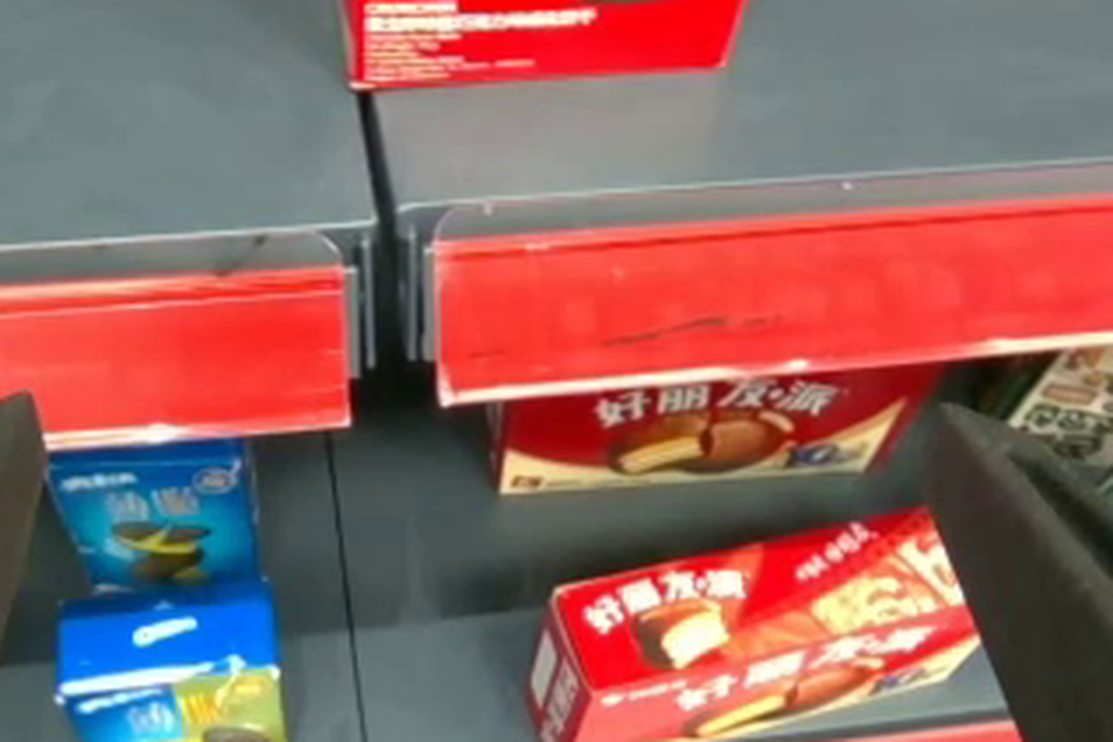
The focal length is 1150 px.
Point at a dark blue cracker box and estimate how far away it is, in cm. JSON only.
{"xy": [169, 659], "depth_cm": 53.1}
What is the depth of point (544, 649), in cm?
61.2
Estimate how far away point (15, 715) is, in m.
0.646
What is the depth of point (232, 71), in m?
0.294
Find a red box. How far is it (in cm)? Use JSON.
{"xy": [736, 642], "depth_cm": 57.2}
